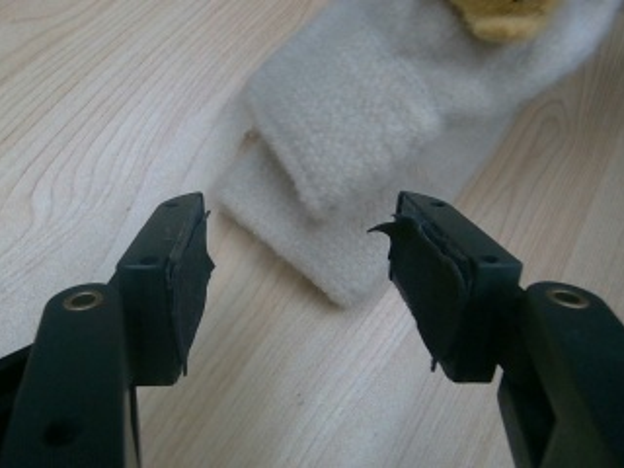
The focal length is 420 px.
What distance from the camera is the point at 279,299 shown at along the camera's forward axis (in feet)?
0.547

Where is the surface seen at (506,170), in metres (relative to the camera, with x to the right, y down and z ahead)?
(0.094, -0.031, 0.216)

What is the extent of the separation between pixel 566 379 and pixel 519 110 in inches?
8.19

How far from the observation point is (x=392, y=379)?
0.547 ft

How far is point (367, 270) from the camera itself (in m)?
0.168

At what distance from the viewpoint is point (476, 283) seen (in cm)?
7.7

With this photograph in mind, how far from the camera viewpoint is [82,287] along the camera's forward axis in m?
0.073

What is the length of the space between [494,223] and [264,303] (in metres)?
0.114

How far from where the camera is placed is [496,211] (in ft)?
0.676

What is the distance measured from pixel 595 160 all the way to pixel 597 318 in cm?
19.8

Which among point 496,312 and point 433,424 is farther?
point 433,424

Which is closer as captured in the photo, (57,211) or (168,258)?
(168,258)

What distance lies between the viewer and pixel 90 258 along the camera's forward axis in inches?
6.11

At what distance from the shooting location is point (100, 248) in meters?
0.158

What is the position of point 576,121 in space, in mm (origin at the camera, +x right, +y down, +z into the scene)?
(141, -60, 239)

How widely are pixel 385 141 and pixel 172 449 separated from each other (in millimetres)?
134

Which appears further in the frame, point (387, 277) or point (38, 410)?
point (387, 277)
